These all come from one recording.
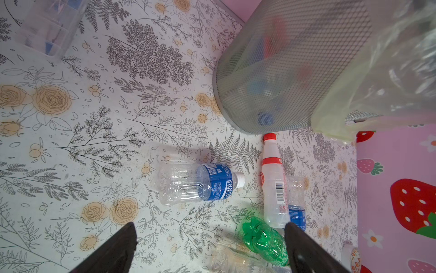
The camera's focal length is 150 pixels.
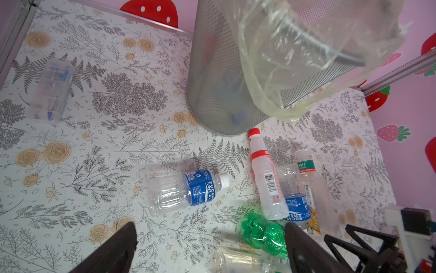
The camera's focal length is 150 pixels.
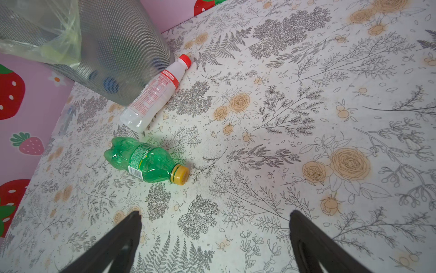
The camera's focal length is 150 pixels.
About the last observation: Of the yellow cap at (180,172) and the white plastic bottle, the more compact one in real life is the yellow cap.
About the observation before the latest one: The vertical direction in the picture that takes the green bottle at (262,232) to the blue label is up.
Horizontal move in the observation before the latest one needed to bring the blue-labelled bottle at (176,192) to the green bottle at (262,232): right.
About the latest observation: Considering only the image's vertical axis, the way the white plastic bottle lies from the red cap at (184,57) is down.
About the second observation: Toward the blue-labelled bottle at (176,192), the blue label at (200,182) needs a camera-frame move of 5.6 centimeters left, 2.9 centimeters down and 4.2 centimeters forward.
